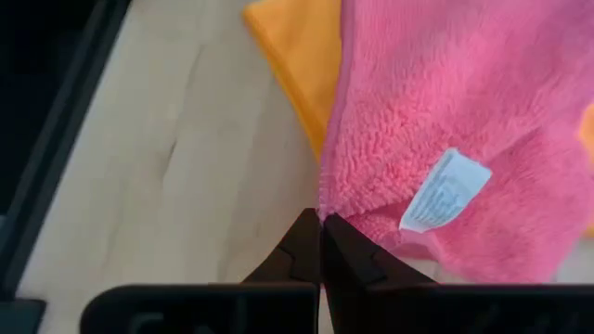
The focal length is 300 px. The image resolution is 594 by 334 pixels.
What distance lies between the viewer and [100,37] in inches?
7.61

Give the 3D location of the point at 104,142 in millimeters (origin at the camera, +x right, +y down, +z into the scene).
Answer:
(-117, -16, 183)

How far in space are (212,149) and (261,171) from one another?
34mm

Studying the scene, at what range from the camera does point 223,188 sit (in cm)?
18.8

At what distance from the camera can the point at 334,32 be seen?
210mm

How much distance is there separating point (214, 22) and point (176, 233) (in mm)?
143

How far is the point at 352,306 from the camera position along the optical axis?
68 millimetres

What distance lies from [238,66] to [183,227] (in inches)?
4.36

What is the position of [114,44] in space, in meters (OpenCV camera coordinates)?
(-0.118, -0.081, 0.194)

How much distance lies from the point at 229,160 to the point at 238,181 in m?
0.014

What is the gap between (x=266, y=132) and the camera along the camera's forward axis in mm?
198

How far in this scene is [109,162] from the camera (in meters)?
0.181

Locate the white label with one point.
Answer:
(445,189)

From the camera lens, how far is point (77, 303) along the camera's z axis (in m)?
0.167

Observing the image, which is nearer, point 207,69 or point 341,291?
point 341,291

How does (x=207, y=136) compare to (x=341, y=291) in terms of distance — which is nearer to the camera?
(x=341, y=291)

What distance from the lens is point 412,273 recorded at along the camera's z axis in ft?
0.204

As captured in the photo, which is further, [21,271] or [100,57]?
[100,57]
